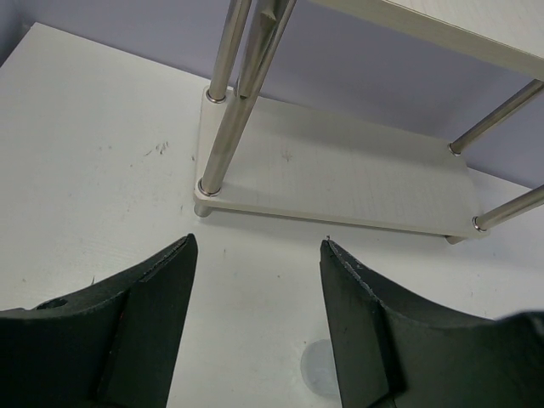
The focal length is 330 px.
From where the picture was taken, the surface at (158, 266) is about 0.105 m away.
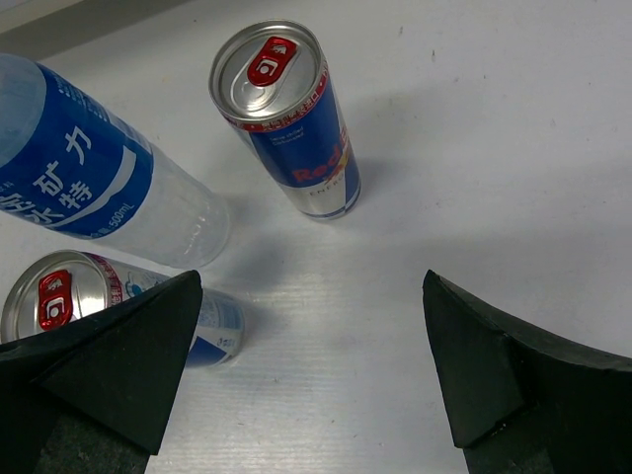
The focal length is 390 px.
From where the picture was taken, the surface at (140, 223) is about 0.215 m away.
